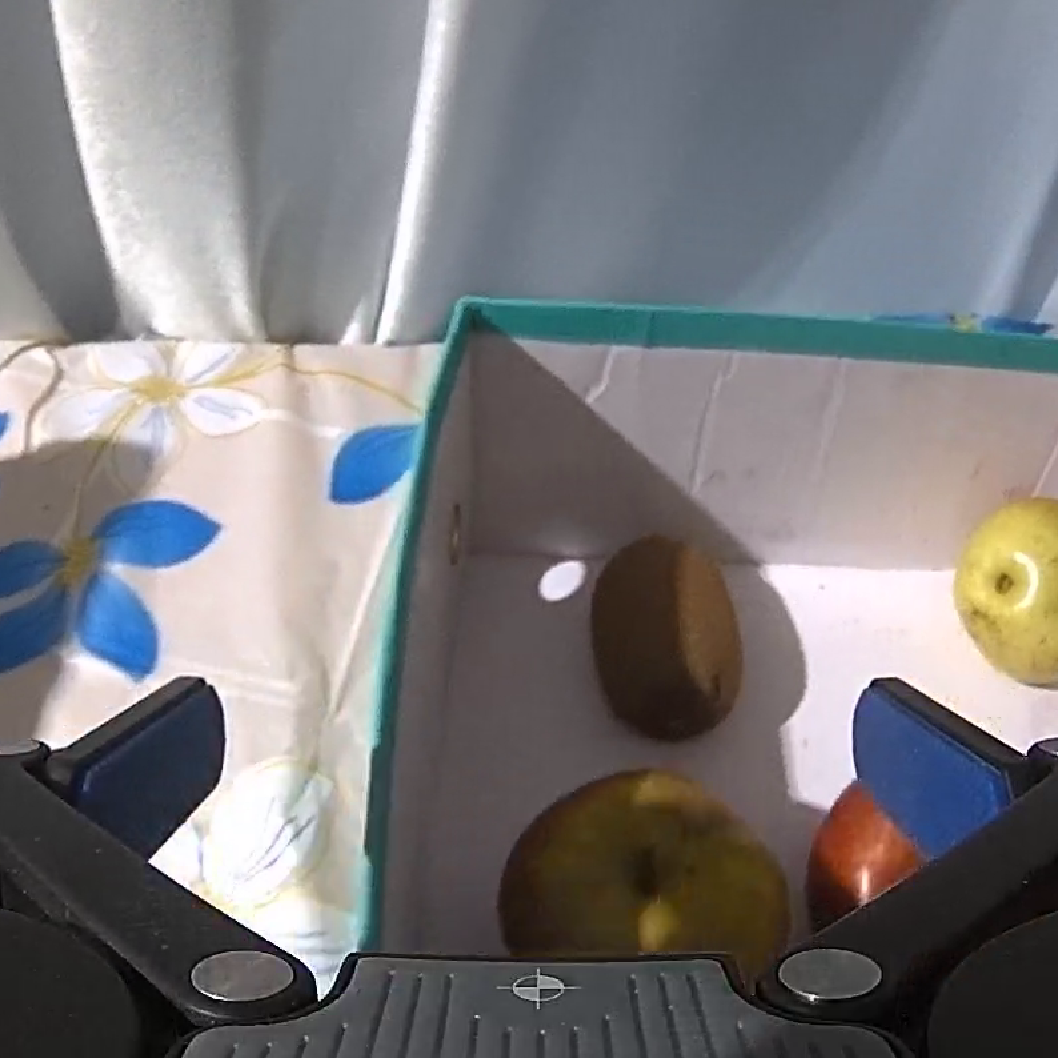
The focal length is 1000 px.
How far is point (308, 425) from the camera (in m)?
0.404
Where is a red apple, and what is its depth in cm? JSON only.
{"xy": [861, 856], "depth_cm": 22.4}
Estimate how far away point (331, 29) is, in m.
0.342
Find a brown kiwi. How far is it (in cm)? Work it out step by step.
Position in the image: (668, 657)
Edge pixels: (592, 649), (738, 625)
Apparent size = sqrt((738 - 592)^2 + (649 - 625)^2) = 148 px
Actual size ≈ 4.5 cm
Distance from the camera = focal length * actual size / apparent size = 1000 * 4.5 / 148 = 30.4 cm
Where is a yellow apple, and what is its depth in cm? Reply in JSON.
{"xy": [1038, 578], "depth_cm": 29.0}
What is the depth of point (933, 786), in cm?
11.0
